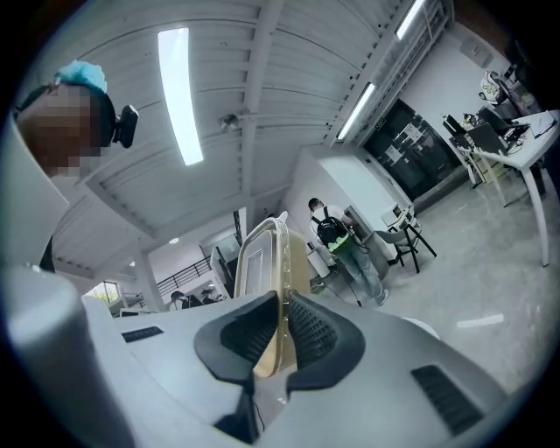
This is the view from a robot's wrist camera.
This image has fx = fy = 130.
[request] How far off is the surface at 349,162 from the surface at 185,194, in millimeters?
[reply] 3651 millimeters.
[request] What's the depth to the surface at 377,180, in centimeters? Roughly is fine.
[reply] 294 centimeters.
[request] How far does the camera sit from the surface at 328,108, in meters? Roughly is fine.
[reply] 2.04 meters.
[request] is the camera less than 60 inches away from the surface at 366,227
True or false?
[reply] False.
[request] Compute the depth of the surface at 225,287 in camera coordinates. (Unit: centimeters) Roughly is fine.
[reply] 392 centimeters.
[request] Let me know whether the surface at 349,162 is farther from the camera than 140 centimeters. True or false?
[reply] True.
